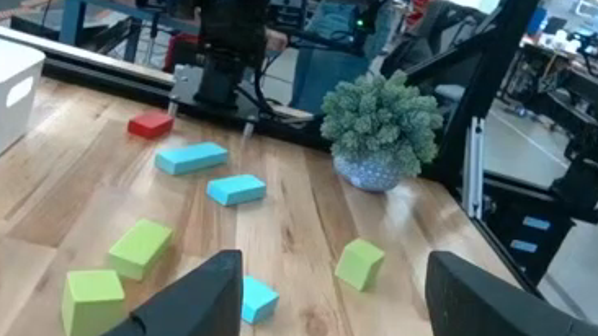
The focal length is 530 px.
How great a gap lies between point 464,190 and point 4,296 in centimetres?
61.0

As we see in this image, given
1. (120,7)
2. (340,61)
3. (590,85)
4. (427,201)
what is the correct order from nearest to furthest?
(427,201), (590,85), (120,7), (340,61)

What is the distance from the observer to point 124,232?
1.429ft

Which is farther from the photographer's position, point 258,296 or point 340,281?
point 340,281

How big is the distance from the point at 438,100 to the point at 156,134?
1.376ft

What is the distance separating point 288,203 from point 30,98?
0.927ft

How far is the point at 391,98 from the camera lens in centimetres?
63.8

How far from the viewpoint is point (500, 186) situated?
84.1 cm

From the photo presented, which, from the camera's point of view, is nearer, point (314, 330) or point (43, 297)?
point (43, 297)

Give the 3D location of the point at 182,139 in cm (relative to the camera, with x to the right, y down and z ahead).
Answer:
(-14.5, -3.5, 66.0)

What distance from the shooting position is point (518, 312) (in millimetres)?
78

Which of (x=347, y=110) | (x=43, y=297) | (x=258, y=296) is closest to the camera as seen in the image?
(x=43, y=297)

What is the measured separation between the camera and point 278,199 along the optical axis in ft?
1.91

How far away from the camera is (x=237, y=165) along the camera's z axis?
0.64 meters

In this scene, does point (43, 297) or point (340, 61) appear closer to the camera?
point (43, 297)

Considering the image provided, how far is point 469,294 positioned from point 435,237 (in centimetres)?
55.8

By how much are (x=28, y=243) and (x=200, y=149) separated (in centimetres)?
24.9

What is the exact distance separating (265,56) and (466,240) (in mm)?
356

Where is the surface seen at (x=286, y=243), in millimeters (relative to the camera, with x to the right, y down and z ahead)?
(-12, 72, 501)

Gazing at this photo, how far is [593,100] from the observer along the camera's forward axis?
0.84 m

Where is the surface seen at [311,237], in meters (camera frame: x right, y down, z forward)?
(0.012, 0.070, 0.531)

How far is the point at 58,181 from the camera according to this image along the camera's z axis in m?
0.48

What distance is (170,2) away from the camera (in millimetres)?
575
